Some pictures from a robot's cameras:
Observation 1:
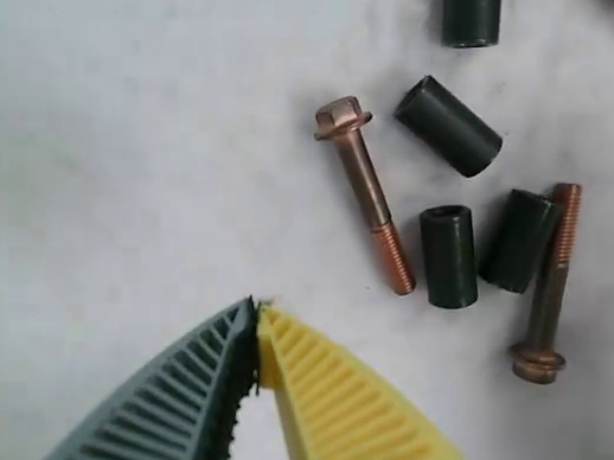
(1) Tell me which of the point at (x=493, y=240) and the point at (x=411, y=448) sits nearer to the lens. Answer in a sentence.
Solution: The point at (x=411, y=448) is closer to the camera.
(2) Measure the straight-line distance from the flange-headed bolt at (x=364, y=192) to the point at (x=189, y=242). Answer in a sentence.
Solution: That's roughly 7.0 cm.
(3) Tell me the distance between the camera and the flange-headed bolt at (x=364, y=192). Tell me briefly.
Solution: Roughly 19.0 cm from the viewpoint.
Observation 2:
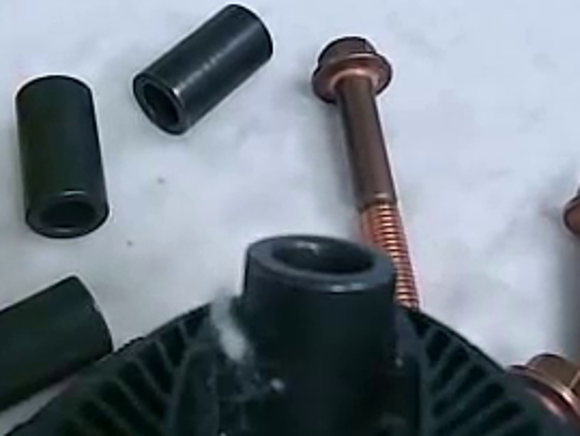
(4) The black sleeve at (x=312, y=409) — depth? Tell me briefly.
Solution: About 12.4 cm.
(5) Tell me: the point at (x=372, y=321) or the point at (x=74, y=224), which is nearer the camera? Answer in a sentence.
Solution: I'd say the point at (x=372, y=321).
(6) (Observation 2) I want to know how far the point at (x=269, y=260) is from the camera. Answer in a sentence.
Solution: The depth is 12.5 cm.
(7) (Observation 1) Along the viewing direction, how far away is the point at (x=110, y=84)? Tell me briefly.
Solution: Close to 19.2 cm.
